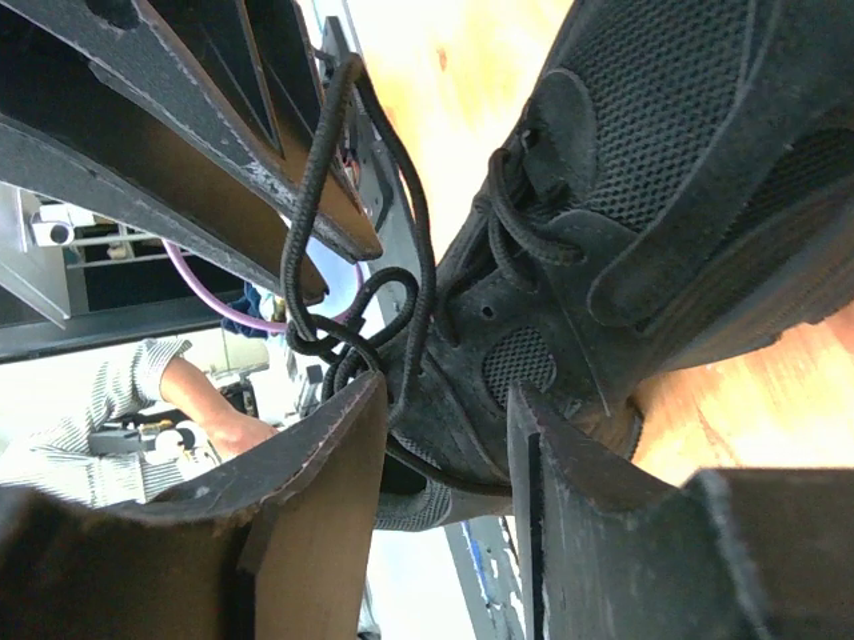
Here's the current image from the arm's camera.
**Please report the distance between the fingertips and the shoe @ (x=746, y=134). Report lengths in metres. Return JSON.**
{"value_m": 0.089}

